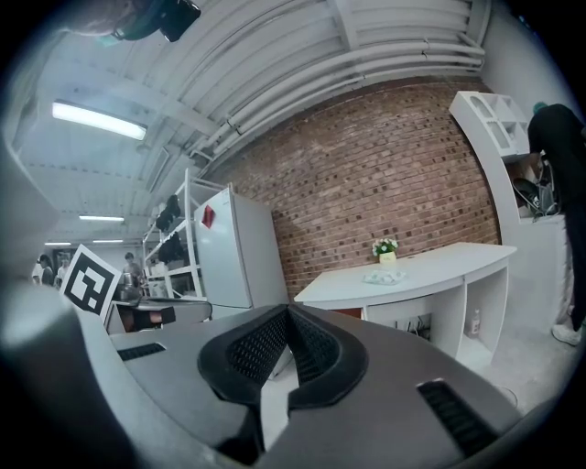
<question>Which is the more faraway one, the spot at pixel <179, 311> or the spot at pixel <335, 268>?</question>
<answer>The spot at pixel <335, 268>.</answer>
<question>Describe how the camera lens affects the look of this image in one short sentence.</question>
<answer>The wide fisheye lens curves straight lines and leaves dark, rounded corners.</answer>
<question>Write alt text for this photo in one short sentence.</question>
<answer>Fisheye view past a black gripper toward a white table with a small potted plant, a white fridge and a brick wall.</answer>
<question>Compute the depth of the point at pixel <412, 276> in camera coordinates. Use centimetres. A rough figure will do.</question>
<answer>54 cm.</answer>
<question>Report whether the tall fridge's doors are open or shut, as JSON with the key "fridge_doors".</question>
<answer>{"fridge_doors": "shut"}</answer>
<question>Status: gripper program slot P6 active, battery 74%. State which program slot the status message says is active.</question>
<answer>P6</answer>
